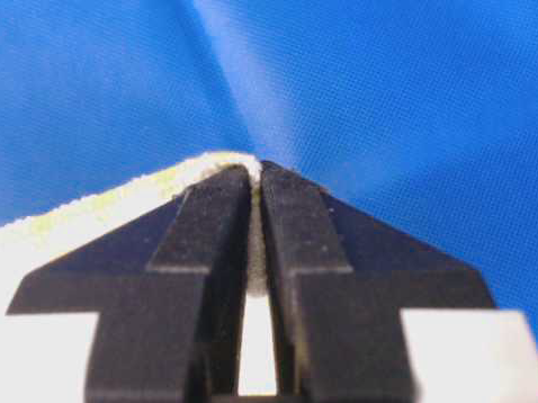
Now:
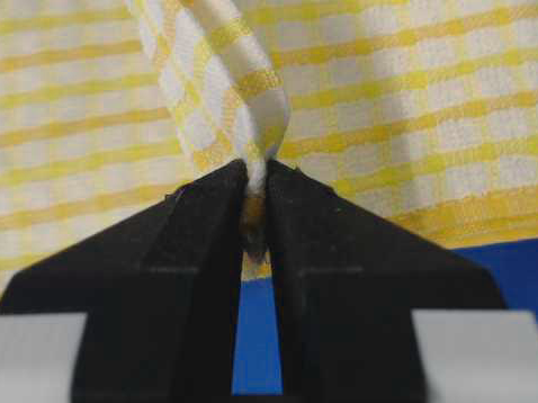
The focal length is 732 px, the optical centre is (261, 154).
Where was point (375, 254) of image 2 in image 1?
on the gripper
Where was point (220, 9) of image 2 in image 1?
out of view
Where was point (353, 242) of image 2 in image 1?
on the gripper
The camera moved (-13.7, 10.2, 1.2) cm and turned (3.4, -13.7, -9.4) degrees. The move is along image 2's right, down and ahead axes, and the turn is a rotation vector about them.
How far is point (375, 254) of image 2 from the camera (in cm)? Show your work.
Same point in image 1: it moves with the camera, so can't triangulate
Depth by eye ≈ 9.1 cm
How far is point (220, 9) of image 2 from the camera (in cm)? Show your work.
Same point in image 1: out of view, so can't triangulate
Depth by eye ≈ 18.1 cm
